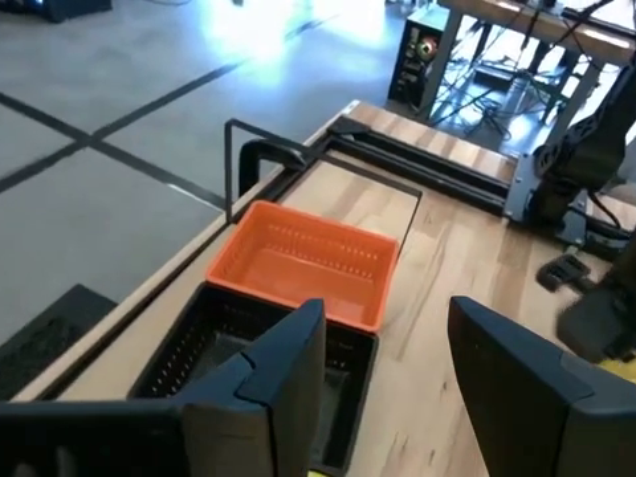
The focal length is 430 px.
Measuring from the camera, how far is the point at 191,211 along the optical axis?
71.24 inches

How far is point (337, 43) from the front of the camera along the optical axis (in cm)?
339.3

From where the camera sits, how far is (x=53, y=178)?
1.853 meters

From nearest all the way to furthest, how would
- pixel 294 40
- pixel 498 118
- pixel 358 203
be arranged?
pixel 358 203 → pixel 498 118 → pixel 294 40

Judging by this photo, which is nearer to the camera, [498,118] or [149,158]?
[149,158]

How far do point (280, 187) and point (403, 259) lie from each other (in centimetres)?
20.9

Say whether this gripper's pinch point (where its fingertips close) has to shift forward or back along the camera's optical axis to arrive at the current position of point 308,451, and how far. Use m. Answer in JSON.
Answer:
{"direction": "back", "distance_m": 0.025}

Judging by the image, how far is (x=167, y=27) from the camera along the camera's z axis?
123.68 inches

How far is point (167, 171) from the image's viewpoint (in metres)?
1.978

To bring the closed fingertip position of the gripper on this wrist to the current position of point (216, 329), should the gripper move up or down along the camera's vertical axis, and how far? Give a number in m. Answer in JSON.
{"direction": "down", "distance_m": 0.062}

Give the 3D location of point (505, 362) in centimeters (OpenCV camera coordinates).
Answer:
(3.3, 2.2, 7.3)

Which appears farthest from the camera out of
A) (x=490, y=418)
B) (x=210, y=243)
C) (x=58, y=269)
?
(x=58, y=269)

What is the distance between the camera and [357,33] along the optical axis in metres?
3.628

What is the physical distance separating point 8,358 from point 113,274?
864mm

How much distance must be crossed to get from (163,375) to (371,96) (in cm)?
273.2

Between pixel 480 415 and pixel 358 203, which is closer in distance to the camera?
pixel 480 415

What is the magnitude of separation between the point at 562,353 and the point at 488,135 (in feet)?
8.968

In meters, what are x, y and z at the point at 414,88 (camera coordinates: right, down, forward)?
(0.655, -1.022, 2.884)

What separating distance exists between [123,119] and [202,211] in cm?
80.7

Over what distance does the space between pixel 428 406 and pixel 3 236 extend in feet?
5.609

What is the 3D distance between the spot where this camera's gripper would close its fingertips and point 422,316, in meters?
0.428

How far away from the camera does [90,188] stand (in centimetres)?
183.5

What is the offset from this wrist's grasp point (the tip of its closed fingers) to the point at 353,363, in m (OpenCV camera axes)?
(0.014, 0.091, 0.269)

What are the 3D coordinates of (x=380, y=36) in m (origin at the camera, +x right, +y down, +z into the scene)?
(0.543, -1.735, 3.659)

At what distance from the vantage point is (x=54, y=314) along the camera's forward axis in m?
0.765

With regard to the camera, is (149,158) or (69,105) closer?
(149,158)

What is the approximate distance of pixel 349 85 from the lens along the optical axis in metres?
2.891
